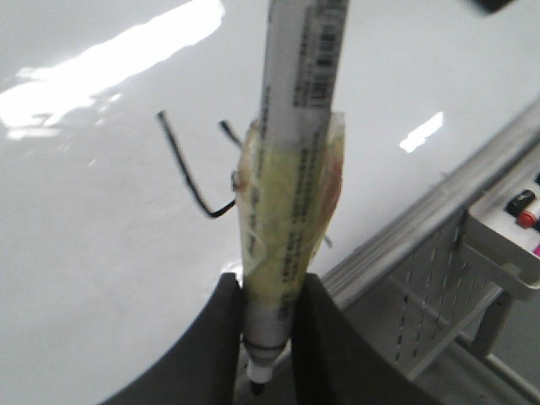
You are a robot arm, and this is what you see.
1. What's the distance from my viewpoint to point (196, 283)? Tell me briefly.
About 19.7 centimeters.
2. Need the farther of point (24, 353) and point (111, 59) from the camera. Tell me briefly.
It's point (111, 59).
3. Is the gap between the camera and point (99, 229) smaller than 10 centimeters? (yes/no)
No
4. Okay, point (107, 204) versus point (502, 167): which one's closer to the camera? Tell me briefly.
Should be point (107, 204).
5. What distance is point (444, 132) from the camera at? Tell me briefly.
Maybe 26.6 centimeters.
